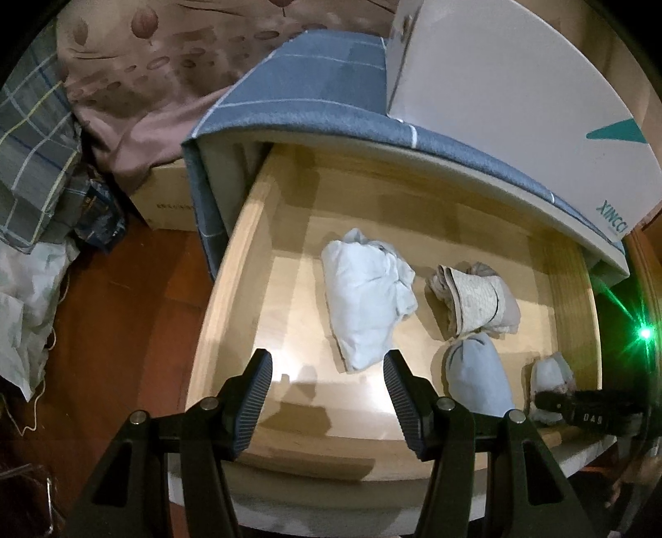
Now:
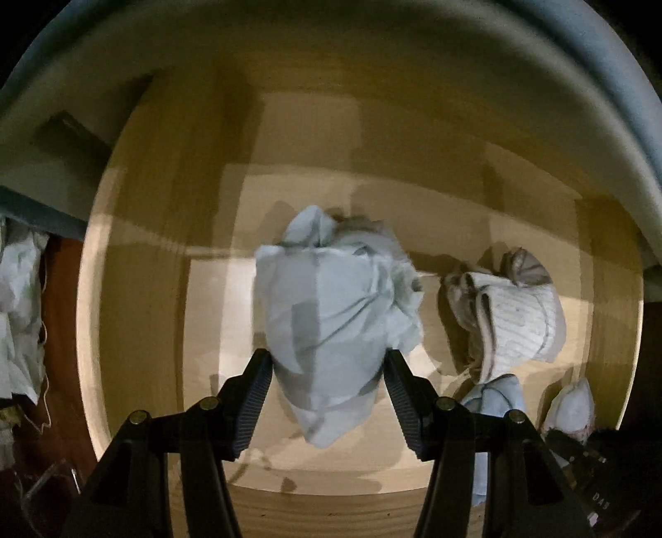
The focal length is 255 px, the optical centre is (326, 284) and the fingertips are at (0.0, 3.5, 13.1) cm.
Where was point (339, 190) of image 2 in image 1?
[367, 229]
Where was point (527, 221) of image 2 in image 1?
[486, 250]
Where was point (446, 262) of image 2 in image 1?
[429, 271]
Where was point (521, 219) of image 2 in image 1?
[481, 249]
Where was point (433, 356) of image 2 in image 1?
[426, 327]
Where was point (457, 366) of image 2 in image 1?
[443, 333]
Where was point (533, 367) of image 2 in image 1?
[506, 346]
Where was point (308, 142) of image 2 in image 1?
[347, 202]
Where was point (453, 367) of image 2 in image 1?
[440, 334]
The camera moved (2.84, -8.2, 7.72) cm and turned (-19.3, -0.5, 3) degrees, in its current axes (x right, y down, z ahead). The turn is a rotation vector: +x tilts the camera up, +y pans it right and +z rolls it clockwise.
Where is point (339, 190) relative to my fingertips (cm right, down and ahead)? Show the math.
Same point in image 1: (367, 229)
Lens distortion: small
With the camera's turn undone = (367, 229) rotated by (19.3, 0.5, -3) degrees = (370, 125)
Parallax in y = 125 - 190 = -65 px
Pixels from centre = 125 - 284 = -159 px
Depth = (focal length * move down - pixels from centre * move ahead) / parallax = (255 * (-8.2) - (-159) * 7.72) / (-65) = (-2091 - (-1227.48)) / (-65) = -863.52 / (-65) = 13.3 cm
Right of the camera: about 0.7 cm
Down from the camera: about -5.1 cm
Offset = (right, down, depth) - fingertips = (0.7, -5.1, 13.3) - (0.0, 3.5, 13.1) = (0.7, -8.6, 0.2) cm
Between the fingers? no
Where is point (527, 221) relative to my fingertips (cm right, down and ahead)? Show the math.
Same point in image 1: (486, 250)
Lens distortion: too large to triangulate
Estimated depth: about 14.6 cm
Right of the camera: about 15.4 cm
Down from the camera: about -4.8 cm
Offset = (right, down, depth) - fingertips = (15.4, -4.8, 14.6) - (0.0, 3.5, 13.1) = (15.4, -8.3, 1.5) cm
Between the fingers? no
